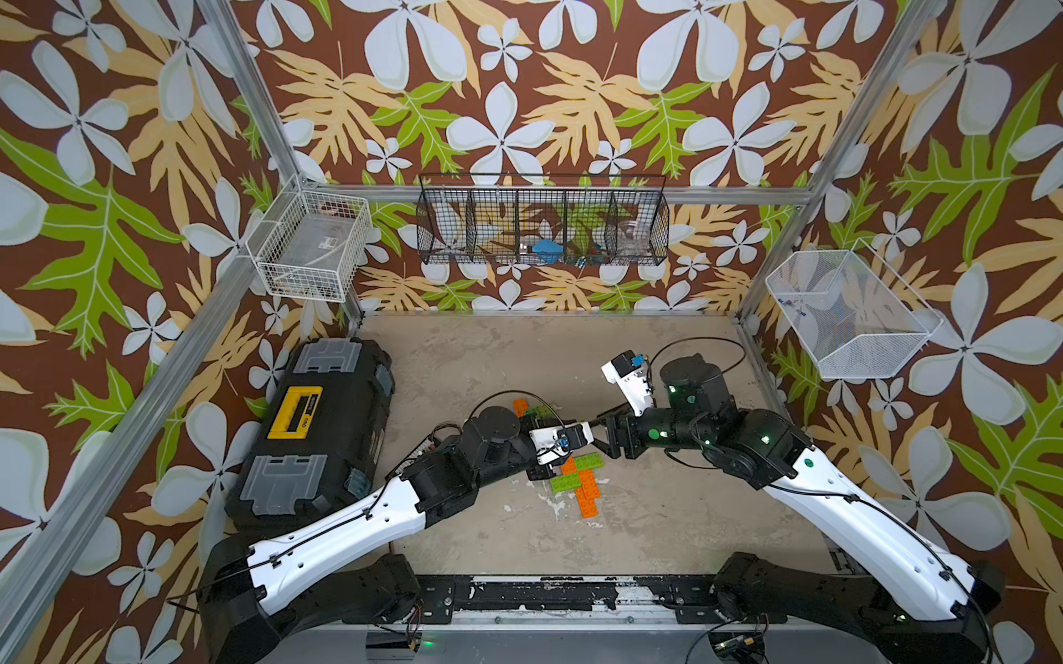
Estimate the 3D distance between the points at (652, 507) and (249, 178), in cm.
106.3
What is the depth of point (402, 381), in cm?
108.0
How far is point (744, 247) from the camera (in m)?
1.09
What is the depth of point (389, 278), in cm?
117.0
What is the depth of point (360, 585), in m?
0.59
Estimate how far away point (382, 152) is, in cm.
89.4
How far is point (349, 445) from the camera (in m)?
0.78
